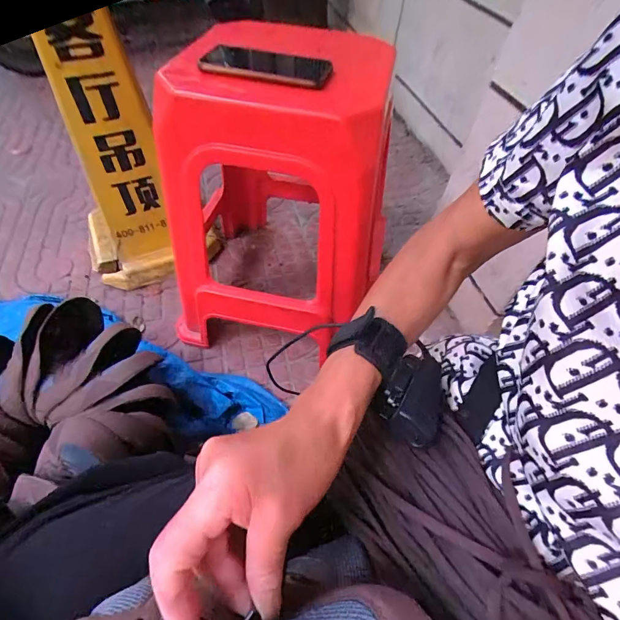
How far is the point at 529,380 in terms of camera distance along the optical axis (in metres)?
0.197

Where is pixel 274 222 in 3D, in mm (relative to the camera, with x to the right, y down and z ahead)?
(-97, -238, 1010)

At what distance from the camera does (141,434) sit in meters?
0.477

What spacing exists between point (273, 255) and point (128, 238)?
1.101 ft

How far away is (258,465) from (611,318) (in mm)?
178

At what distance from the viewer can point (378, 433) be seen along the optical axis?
0.892ft

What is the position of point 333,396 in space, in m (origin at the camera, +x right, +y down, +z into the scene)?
(0.015, 0.053, 0.231)

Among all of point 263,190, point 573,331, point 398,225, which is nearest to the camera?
point 573,331

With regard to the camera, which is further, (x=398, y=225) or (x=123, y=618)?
(x=398, y=225)

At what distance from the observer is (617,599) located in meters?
0.173

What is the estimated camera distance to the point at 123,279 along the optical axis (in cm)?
84.8

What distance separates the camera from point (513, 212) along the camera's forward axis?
0.248 meters

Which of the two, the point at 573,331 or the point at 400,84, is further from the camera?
the point at 400,84

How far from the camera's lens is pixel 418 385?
0.276m

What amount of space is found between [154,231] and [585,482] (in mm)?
865

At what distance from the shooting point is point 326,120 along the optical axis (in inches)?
16.72

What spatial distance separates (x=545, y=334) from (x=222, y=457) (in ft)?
0.552

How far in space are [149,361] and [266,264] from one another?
44.8 centimetres

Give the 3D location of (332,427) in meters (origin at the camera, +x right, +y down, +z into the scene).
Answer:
(0.013, 0.067, 0.213)

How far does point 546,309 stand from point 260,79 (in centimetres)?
44.3

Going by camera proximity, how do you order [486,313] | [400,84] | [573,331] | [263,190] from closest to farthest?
[573,331]
[486,313]
[263,190]
[400,84]

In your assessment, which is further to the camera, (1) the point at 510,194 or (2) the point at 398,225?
(2) the point at 398,225

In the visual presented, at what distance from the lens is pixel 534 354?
191 mm
